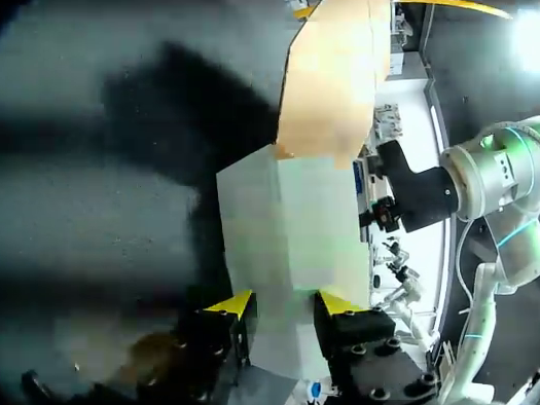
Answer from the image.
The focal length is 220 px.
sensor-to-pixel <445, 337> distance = 3.0 m
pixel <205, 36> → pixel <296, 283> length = 0.2 m
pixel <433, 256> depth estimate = 3.8 m
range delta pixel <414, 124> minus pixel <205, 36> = 3.8 m
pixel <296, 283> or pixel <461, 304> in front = Pixel <296, 283>
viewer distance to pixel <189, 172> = 0.1 m
